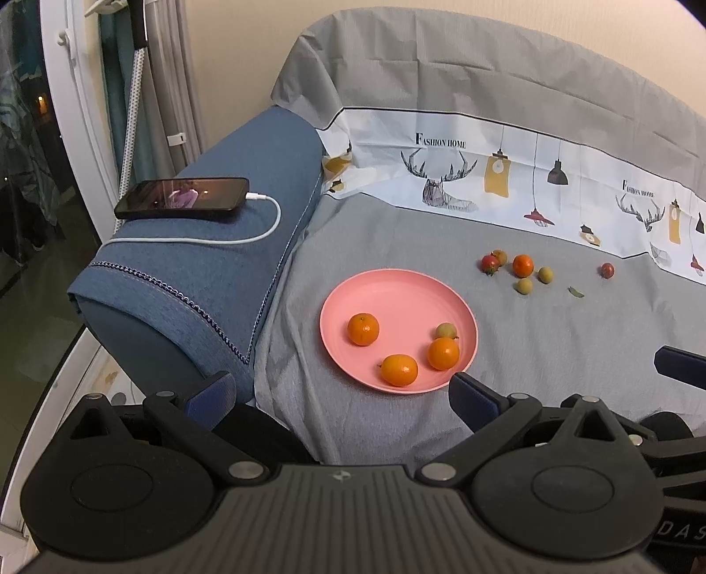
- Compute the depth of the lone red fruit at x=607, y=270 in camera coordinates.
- 50.4 cm
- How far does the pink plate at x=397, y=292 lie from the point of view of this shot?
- 46.5 cm
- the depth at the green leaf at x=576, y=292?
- 48.0 cm
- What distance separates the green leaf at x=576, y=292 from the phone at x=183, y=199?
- 62.4 cm
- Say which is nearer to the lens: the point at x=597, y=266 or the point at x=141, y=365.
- The point at x=141, y=365
